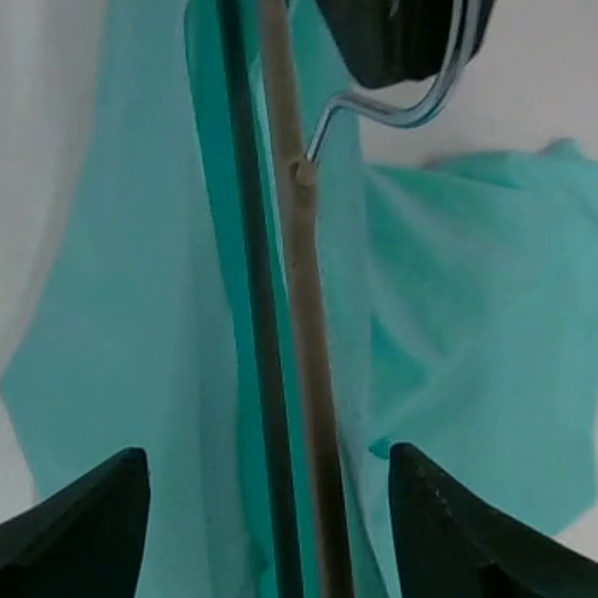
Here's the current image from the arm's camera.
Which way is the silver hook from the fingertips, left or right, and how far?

27mm to the right

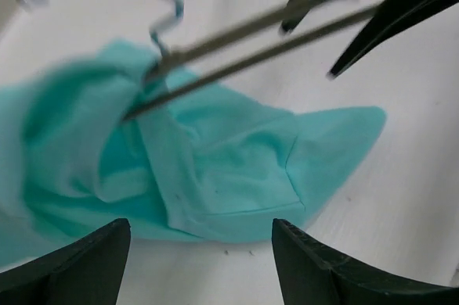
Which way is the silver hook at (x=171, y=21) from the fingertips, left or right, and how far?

50mm to the left

